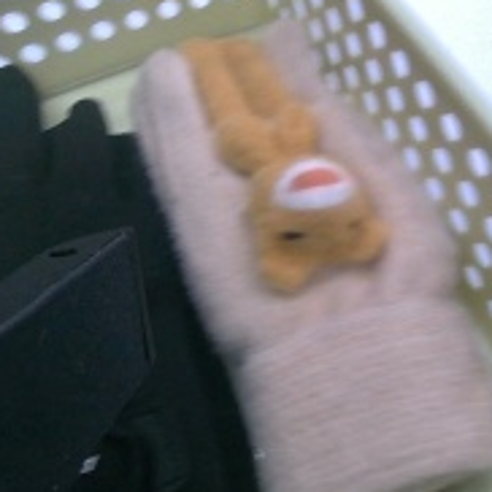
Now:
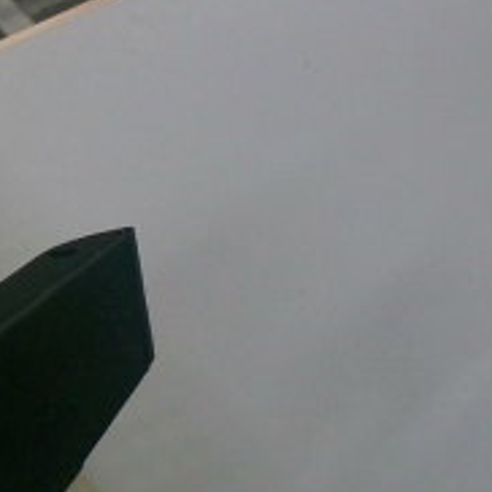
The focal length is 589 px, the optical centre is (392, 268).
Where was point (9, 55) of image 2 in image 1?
out of view
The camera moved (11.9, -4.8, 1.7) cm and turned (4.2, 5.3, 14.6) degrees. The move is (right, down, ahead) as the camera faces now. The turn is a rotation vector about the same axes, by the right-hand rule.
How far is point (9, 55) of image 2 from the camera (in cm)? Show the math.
Same point in image 1: out of view, so can't triangulate
Depth by eye ~ 33.1 cm
